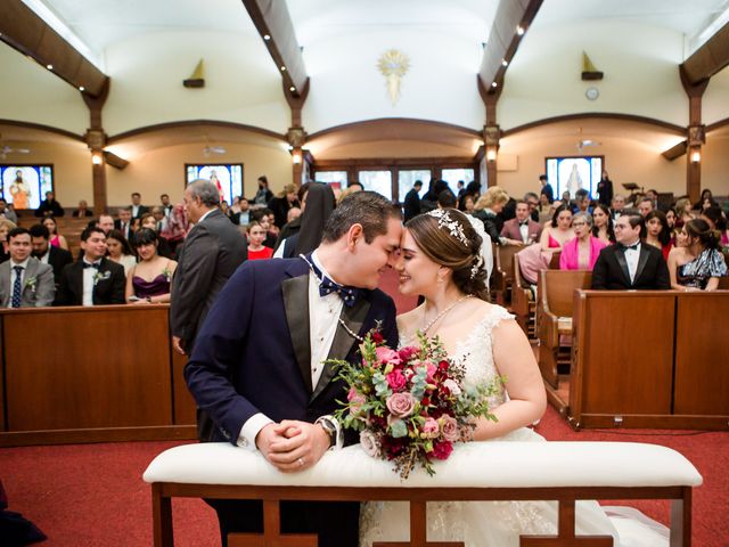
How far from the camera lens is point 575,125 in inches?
656

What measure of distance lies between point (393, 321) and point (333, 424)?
41 cm

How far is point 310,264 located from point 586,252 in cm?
514

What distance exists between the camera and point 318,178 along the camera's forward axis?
18609 millimetres

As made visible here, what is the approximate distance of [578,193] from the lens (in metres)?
10.9

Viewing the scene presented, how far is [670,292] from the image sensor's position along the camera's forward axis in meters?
4.28

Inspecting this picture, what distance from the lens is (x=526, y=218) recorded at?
29.8 feet

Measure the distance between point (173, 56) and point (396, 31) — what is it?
569 centimetres

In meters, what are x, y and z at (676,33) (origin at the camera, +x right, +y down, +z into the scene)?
(7.64, -5.88, 15.28)

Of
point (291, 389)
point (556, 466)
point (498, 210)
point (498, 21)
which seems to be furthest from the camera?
point (498, 21)

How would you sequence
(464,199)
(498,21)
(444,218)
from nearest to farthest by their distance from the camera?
(444,218)
(464,199)
(498,21)

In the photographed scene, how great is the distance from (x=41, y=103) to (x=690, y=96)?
53.0 feet

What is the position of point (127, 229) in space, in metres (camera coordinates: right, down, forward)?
(-4.77, -0.88, 12.51)

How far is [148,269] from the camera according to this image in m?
5.38

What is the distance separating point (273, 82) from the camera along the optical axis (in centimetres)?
1584

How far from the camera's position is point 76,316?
170 inches

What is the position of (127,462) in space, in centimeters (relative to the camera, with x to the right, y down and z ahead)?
(-150, 119, 394)

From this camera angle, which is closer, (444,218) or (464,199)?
(444,218)

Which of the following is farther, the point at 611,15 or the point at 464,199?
the point at 611,15

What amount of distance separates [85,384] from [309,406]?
10.7 feet

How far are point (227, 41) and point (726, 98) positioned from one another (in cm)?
1239

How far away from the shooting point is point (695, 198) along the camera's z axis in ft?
52.1

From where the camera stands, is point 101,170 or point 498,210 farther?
point 101,170
